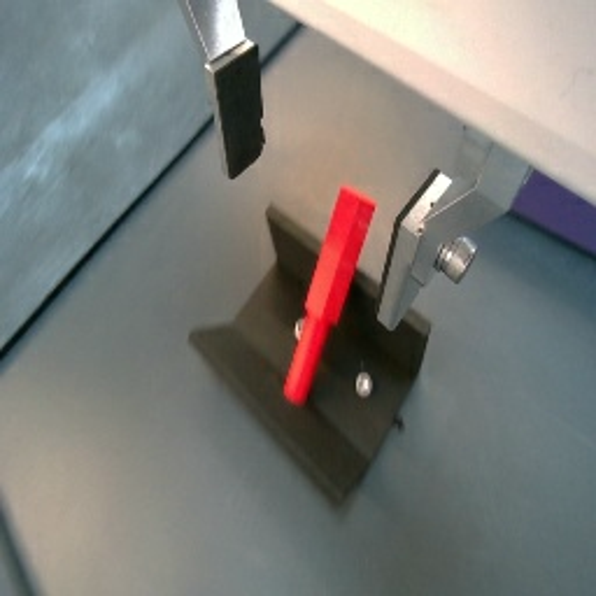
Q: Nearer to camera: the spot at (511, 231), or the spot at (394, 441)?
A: Should be the spot at (394, 441).
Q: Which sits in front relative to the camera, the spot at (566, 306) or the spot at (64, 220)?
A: I'd say the spot at (566, 306).
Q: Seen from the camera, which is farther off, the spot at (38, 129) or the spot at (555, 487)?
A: The spot at (38, 129) is the farther one.
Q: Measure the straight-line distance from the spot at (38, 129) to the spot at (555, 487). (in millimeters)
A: roughly 418 millimeters
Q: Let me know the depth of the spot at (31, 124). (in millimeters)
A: 303 millimeters.
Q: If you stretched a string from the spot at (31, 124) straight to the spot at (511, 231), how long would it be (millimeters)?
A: Just about 388 millimeters.
